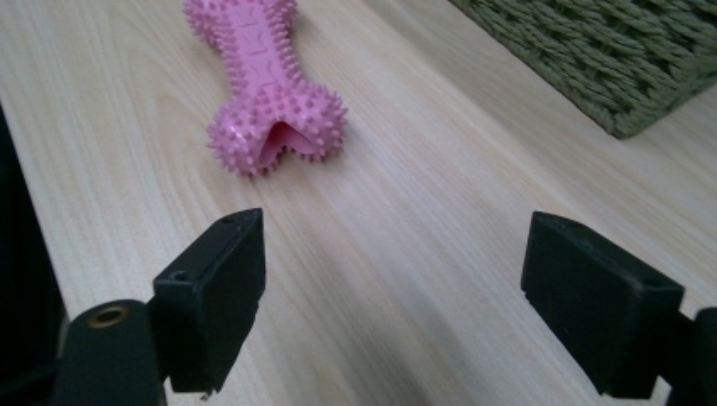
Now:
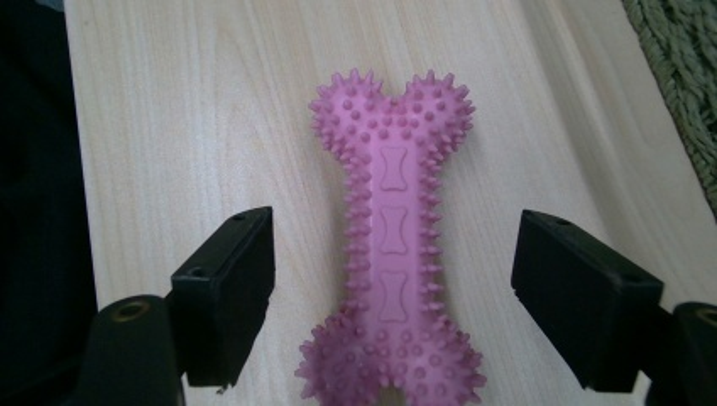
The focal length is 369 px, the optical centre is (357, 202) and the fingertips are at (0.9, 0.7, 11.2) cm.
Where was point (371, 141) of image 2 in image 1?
[226, 7]
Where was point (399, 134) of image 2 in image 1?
[246, 1]
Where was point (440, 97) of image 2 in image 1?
out of view
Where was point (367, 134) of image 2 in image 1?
[224, 5]
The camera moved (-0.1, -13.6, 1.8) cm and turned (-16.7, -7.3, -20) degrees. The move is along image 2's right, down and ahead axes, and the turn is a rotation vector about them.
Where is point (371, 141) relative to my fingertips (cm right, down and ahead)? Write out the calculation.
Same point in image 1: (226, 7)
Lens distortion: small
With the camera's turn undone = (226, 7) rotated by (16.7, 7.3, 20) degrees = (361, -187)
Parallax in y = -187 - 141 = -328 px
Pixels from centre = -187 - 202 = -389 px
Depth = (focal length · move down - pixels from centre · move ahead) / parallax = (369 · (-13.6) - (-389) · 1.8) / (-328) = (-5018.4 - (-700.2)) / (-328) = -4318.2 / (-328) = 13.2 cm
Right of the camera = (x - centre x) · depth / focal length = (371 - 357) · 13.2 / 369 = 0.5 cm
Down from the camera = (y - centre y) · depth / focal length = (141 - 202) · 13.2 / 369 = -2.2 cm
From the fingertips = (right, down, depth) - fingertips = (0.5, -2.2, 13.2) - (0.9, 0.7, 11.2) = (-0.4, -2.9, 2.0) cm
Between the fingers? no
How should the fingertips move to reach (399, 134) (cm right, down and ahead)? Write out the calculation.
Same point in image 1: (246, 1)
Lens distortion: small
With the camera's turn undone = (246, 1) rotated by (16.7, 7.3, 20) degrees = (387, -189)
Parallax in y = -189 - 134 = -323 px
Pixels from centre = -189 - 202 = -391 px
Depth = (focal length · move down - pixels from centre · move ahead) / parallax = (369 · (-13.6) - (-391) · 1.8) / (-323) = (-5018.4 - (-703.8)) / (-323) = -4314.6 / (-323) = 13.4 cm
Right of the camera = (x - centre x) · depth / focal length = (399 - 357) · 13.4 / 369 = 1.5 cm
Down from the camera = (y - centre y) · depth / focal length = (134 - 202) · 13.4 / 369 = -2.5 cm
From the fingertips = (right, down, depth) - fingertips = (1.5, -2.5, 13.4) - (0.9, 0.7, 11.2) = (0.6, -3.2, 2.2) cm
Between the fingers? no
